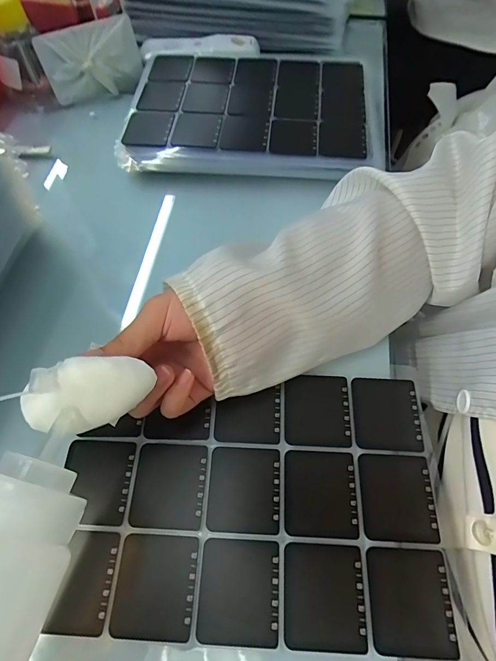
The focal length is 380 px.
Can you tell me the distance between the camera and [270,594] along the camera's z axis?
0.783ft

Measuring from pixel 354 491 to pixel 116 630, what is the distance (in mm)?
172

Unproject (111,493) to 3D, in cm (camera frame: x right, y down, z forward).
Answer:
(-9.5, 11.4, 26.7)

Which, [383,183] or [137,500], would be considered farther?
[383,183]

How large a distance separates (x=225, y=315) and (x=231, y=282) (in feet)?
0.069

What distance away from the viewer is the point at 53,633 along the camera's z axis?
0.751ft

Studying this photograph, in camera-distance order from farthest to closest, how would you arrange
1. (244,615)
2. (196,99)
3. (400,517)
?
1. (196,99)
2. (400,517)
3. (244,615)

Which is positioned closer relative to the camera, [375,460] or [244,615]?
[244,615]

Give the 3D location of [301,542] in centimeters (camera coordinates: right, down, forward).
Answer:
(3.5, 14.0, 25.2)

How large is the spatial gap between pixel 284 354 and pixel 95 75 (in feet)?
1.464

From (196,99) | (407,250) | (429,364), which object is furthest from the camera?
(196,99)

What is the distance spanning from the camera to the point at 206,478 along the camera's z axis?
10.68 inches

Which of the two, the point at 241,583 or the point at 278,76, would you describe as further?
the point at 278,76

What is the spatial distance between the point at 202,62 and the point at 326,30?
17.3 centimetres

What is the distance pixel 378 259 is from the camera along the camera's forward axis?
28.5cm

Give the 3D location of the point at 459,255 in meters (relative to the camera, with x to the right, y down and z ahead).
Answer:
(0.161, -0.057, 0.292)

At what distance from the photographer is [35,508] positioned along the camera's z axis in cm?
16.5

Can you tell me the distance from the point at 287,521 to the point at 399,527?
7.5cm

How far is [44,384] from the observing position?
7.79 inches

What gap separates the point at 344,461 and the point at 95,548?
17.9 centimetres

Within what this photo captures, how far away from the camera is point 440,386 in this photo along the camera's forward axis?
320 millimetres

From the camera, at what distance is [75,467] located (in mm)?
274

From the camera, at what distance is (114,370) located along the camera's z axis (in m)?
0.209
